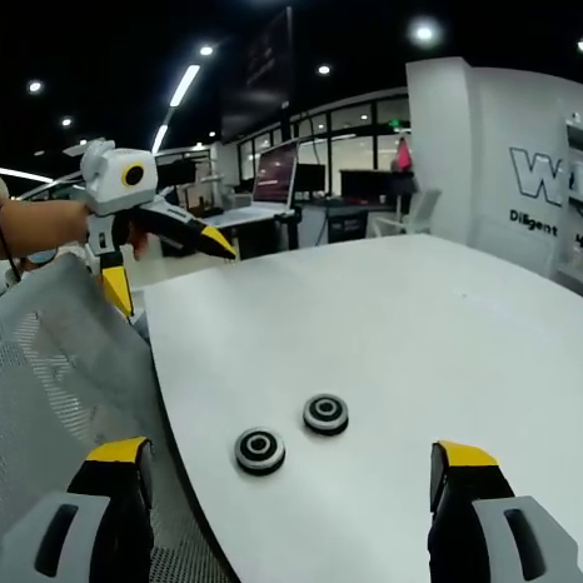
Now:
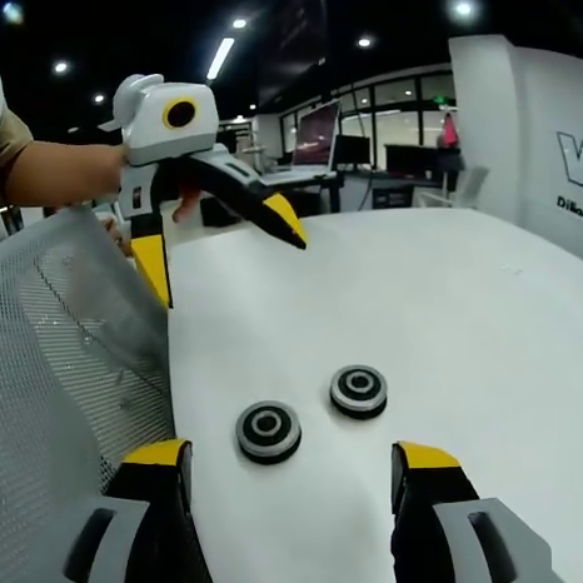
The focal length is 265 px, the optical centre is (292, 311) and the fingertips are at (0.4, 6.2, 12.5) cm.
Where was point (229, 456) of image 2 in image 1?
[229, 470]
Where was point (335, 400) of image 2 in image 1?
[308, 423]
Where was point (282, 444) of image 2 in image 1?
[272, 459]
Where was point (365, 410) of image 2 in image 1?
[332, 429]
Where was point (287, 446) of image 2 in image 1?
[275, 460]
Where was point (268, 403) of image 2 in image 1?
[258, 429]
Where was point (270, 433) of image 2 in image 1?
[262, 451]
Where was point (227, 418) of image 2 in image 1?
[225, 441]
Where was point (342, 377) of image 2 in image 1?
[312, 404]
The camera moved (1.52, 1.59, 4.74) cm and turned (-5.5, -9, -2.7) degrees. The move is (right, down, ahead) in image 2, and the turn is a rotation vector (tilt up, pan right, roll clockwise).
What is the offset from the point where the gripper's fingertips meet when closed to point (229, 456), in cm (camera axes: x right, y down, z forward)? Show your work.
In image 1: (229, 470)
Lens distortion: too large to triangulate
Depth by eye ≈ 15.6 cm
Right of the camera ≈ -4.2 cm
Down from the camera ≈ 9.7 cm
From the fingertips = (right, down, depth) − fingertips = (-4.2, 9.7, 15.6) − (0.4, 6.2, 12.5) = (-4.6, 3.5, 3.1) cm
If I closed now, would that point be between the fingertips? no
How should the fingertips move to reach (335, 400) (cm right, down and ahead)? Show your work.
In image 1: (308, 423)
Lens distortion: too large to triangulate
Depth by eye ≈ 18.0 cm
Right of the camera ≈ 3.1 cm
Down from the camera ≈ 6.4 cm
From the fingertips = (right, down, depth) − fingertips = (3.1, 6.4, 18.0) − (0.4, 6.2, 12.5) = (2.7, 0.2, 5.5) cm
If I closed now, would that point be between the fingertips? no
